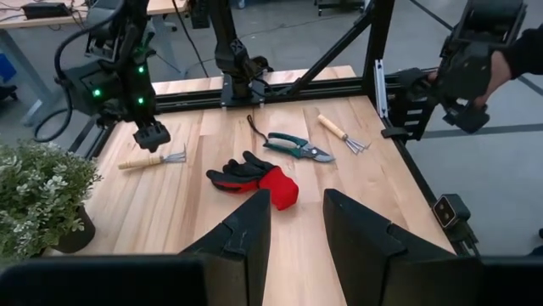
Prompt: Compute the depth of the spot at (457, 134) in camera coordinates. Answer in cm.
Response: 190.6 cm from the camera.

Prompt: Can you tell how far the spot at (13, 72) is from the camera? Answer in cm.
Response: Its depth is about 282.2 cm.

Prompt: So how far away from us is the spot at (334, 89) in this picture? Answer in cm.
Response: Depth: 80.5 cm.

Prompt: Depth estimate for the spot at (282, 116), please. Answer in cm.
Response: It's 75.0 cm away.

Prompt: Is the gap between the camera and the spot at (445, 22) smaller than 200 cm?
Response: no

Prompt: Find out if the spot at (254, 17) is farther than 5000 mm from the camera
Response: no

